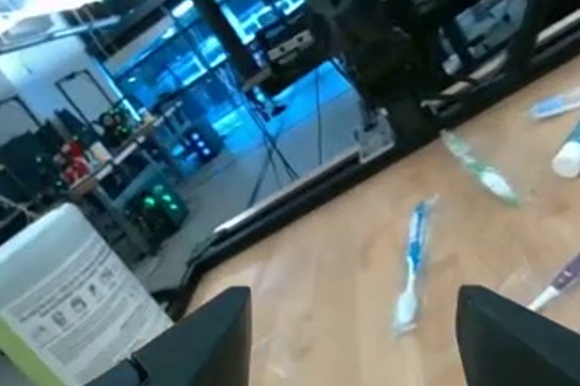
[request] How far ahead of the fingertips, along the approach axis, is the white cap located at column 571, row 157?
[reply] 35.4cm
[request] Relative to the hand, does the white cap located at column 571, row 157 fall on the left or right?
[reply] Right
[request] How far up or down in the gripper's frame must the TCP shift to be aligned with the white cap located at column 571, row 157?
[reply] Down by 6.7cm
